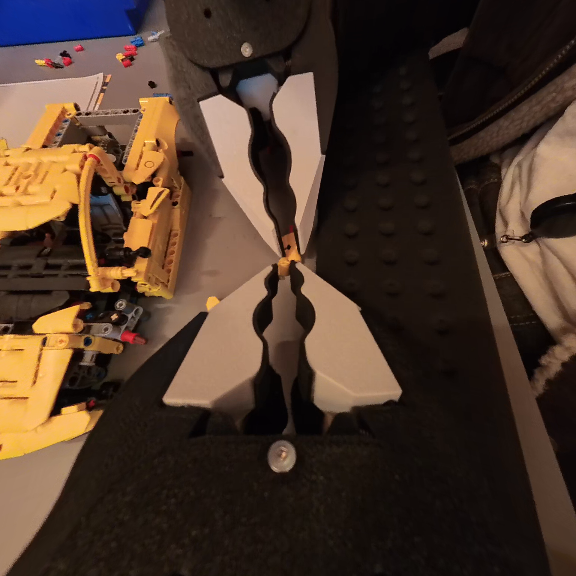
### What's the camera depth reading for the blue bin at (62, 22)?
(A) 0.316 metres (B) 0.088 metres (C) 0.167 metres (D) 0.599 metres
A

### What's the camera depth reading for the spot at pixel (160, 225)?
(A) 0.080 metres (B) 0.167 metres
B

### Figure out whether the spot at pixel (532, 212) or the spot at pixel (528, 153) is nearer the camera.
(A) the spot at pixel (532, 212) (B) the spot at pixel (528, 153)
A

